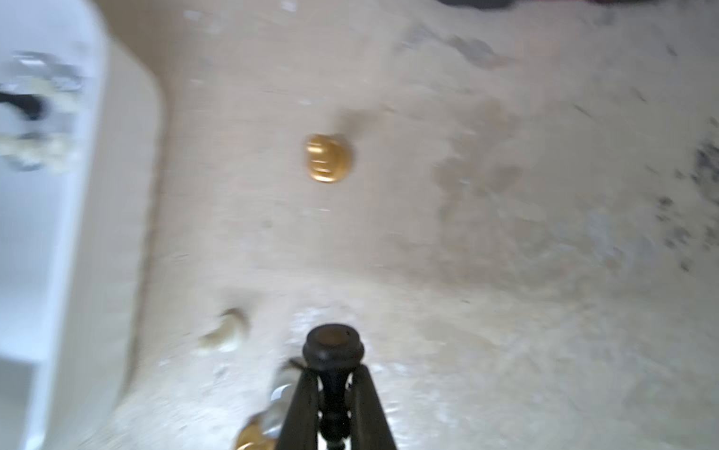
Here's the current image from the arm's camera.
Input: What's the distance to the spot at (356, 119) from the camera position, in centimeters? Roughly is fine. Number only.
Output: 20
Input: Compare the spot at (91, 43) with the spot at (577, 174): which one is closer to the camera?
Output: spot at (91, 43)
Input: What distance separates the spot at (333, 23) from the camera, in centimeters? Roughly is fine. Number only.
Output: 20
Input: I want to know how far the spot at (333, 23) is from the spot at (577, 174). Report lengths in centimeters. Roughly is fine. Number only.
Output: 17
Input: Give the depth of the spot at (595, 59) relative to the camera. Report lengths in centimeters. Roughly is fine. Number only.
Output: 19
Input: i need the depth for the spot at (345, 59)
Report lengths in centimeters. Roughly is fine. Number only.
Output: 20
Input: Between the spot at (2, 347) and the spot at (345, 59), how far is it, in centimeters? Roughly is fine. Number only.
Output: 29
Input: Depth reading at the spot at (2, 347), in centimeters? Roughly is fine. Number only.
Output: 20
